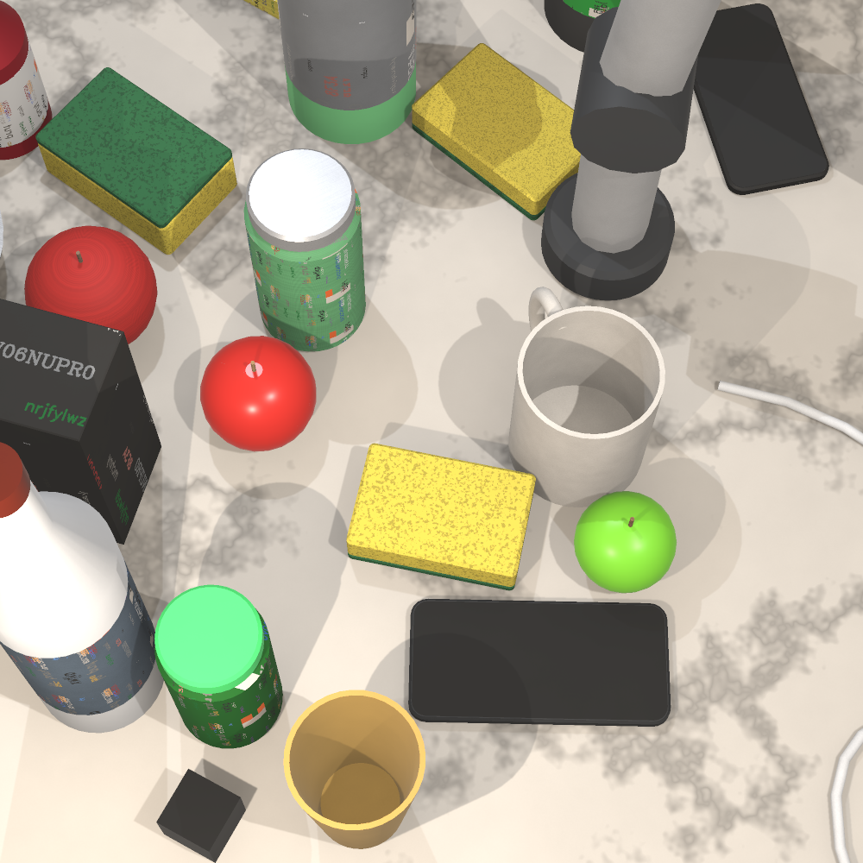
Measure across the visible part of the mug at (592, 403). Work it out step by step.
Real size ≈ 8.1 cm
Endpoints: (514, 388), (655, 415)
Apparent size = √((655 - 514)² + (415 - 388)²) = 144 px
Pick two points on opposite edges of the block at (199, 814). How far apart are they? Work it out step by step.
Real size ≈ 4.1 cm
Endpoints: (171, 798), (232, 833)
Apparent size = √((232 - 171)² + (833 - 798)²) = 70 px
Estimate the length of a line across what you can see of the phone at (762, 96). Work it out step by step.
Real size ≈ 7.2 cm
Endpoints: (703, 118), (798, 84)
Apparent size = √((798 - 703)² + (118 - 84)²) = 101 px
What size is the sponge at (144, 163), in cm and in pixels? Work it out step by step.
Real size ≈ 11.7 cm
Endpoints: (64, 107), (211, 211)
Apparent size = √((211 - 64)² + (211 - 107)²) = 180 px
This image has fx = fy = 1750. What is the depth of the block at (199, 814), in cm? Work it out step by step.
Depth = focal length × real size / apparent size = 1750 × 4.1 / 70 = 102.5 cm
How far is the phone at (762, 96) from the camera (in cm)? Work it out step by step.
Depth = focal length × real size / apparent size = 1750 × 7.2 / 101 = 124.8 cm
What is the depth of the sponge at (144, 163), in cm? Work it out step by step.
Depth = focal length × real size / apparent size = 1750 × 11.7 / 180 = 113.8 cm
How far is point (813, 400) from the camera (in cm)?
111.0
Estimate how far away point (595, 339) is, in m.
1.05
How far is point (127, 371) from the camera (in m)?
0.98
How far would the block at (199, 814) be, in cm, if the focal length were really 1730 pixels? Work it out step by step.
Depth = focal length × real size / apparent size = 1730 × 4.1 / 70 = 101.3 cm
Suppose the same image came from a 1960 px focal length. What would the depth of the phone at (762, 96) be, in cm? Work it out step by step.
Depth = focal length × real size / apparent size = 1960 × 7.2 / 101 = 139.7 cm
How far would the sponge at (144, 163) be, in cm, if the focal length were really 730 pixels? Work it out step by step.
Depth = focal length × real size / apparent size = 730 × 11.7 / 180 = 47.5 cm
